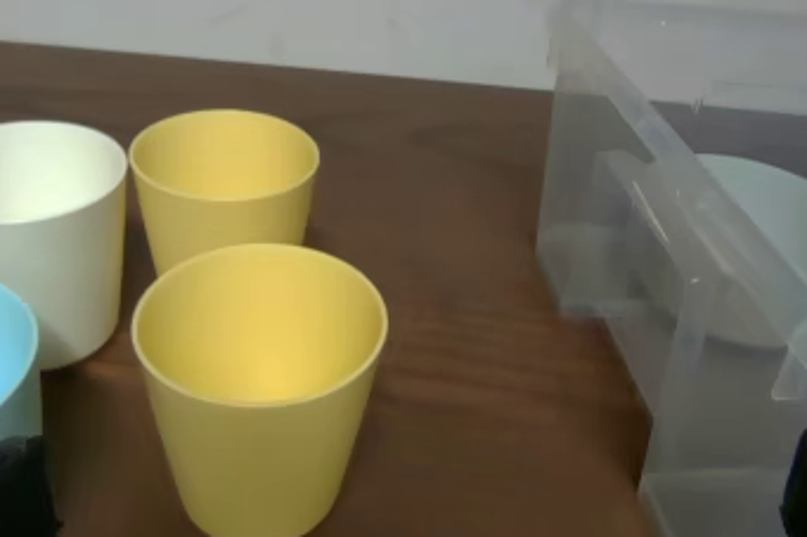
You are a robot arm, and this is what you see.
With x increasing rightward in the image, would sorting the list [the pale white cup located at <17, 183>, the yellow cup located at <261, 320>] by ascending x leave it unchanged?
Answer:
Yes.
Sweeping your eyes across from the right edge, would the yellow cup located at <261, 320> be seen after or before the midpoint?
Answer:
After.
Would a rule saying the gripper must be to the right of the pale white cup located at <17, 183>, in the camera's view, be satisfied?
Answer:
Yes.
For someone facing the lens head-on, which arm, left or right, could reach the container located at <803, 93> without crossing their body?
Answer:
Left.
Would cropping away the left half of the photo leave the part of the container located at <803, 93> in it?
Answer:
Yes.
